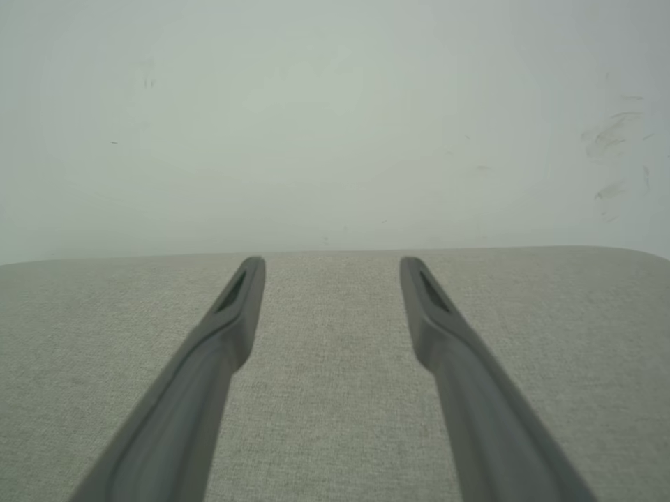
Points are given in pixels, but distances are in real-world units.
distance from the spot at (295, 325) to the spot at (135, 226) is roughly 53.3 centimeters
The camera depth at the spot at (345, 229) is 62.5 centimeters.
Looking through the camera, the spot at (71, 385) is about 27.0 centimeters away.
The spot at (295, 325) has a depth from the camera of 31.6 centimeters.
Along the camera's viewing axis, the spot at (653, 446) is 19.5 centimeters out.
